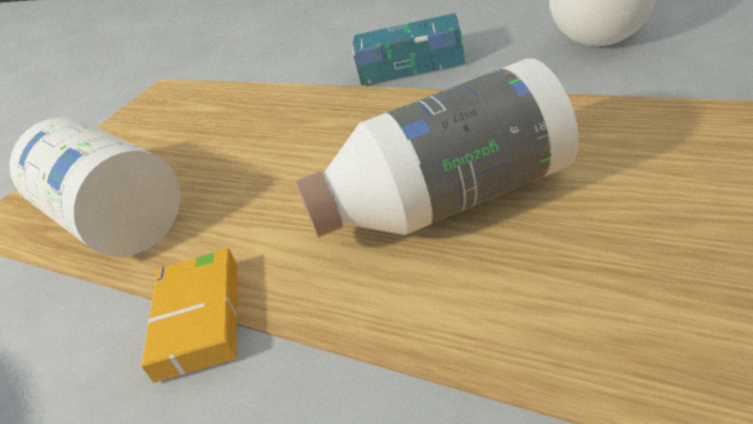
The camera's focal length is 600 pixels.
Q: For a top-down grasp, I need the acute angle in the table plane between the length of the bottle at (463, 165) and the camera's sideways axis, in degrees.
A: 20
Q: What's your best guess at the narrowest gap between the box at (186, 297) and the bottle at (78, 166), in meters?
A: 0.038
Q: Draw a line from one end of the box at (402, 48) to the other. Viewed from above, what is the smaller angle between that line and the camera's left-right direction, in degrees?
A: 1
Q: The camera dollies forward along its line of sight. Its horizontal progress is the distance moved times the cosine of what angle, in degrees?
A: 39
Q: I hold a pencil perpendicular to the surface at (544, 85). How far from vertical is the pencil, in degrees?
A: 29
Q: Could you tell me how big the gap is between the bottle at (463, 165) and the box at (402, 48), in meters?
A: 0.103
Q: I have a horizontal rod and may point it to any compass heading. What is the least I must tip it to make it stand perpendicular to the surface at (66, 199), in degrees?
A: 37
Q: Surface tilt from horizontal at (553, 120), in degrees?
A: 62
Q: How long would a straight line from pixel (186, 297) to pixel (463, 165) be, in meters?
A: 0.144
